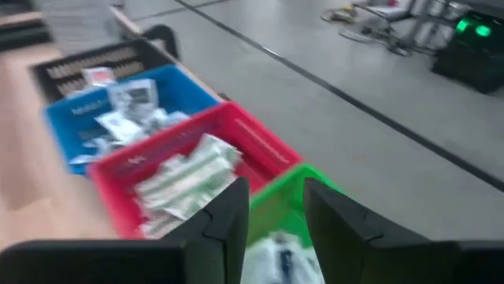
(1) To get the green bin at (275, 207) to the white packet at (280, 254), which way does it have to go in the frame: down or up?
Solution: down
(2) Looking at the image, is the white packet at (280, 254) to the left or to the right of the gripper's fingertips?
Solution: right
